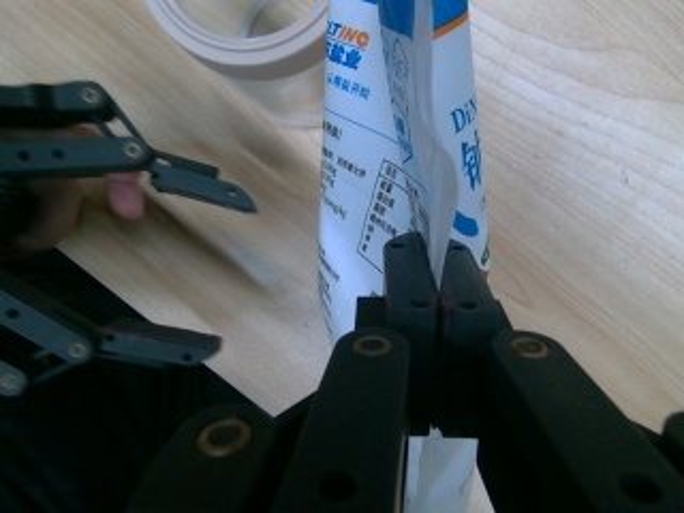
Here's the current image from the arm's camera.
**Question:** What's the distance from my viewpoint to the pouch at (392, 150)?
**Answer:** 0.134 meters

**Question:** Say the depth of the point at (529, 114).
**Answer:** 0.233 meters

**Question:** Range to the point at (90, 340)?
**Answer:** 0.173 meters

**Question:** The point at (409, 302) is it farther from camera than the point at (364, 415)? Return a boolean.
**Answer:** true

